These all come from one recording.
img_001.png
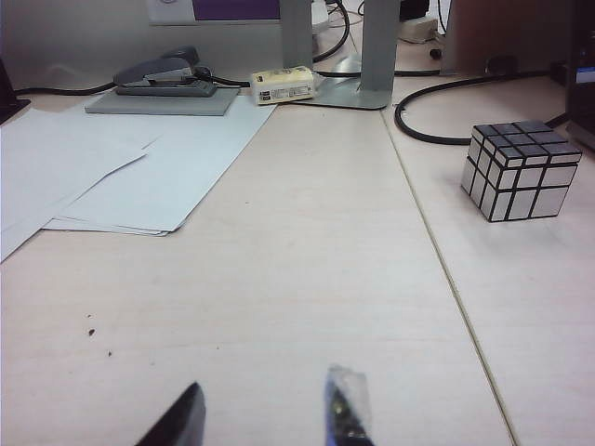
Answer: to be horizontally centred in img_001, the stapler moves right.
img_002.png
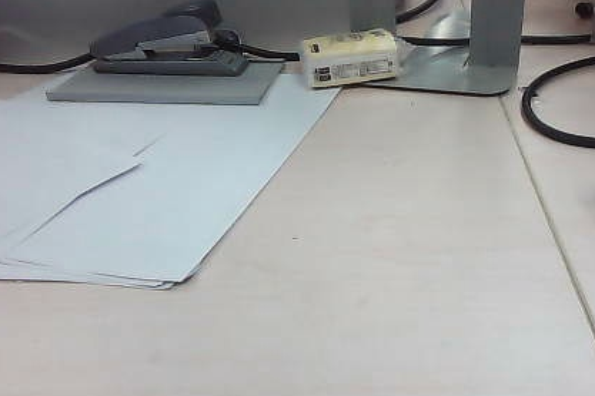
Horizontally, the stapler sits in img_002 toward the left.
